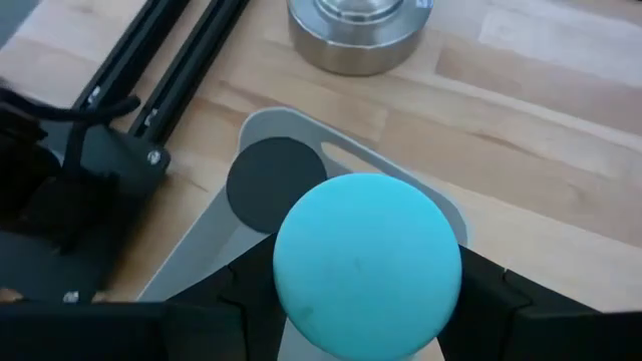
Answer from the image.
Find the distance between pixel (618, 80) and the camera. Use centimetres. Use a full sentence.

From where the picture was taken, pixel (618, 80) is about 28.2cm away.

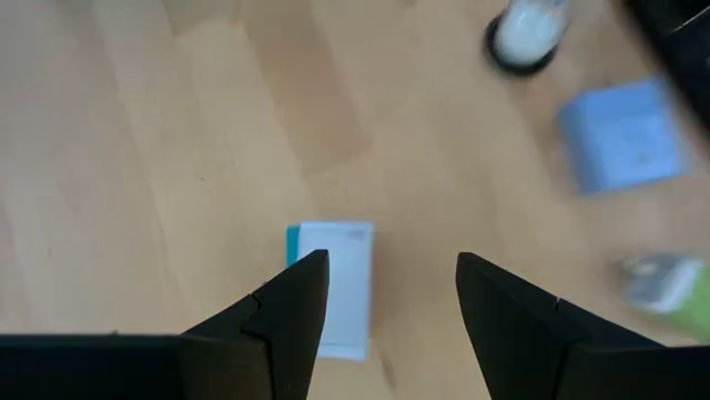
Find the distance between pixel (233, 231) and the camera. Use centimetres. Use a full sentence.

From where the picture was taken, pixel (233, 231) is about 22.3cm away.

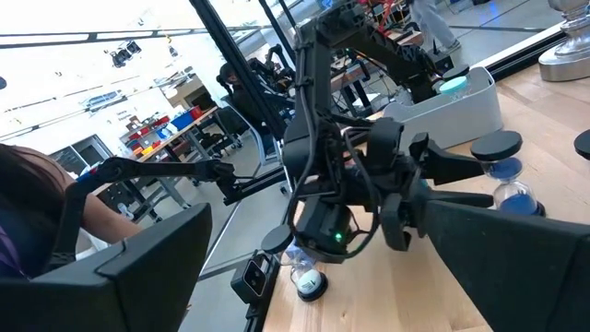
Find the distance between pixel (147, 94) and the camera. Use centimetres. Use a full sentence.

From where the picture was taken, pixel (147, 94) is about 465.3cm away.

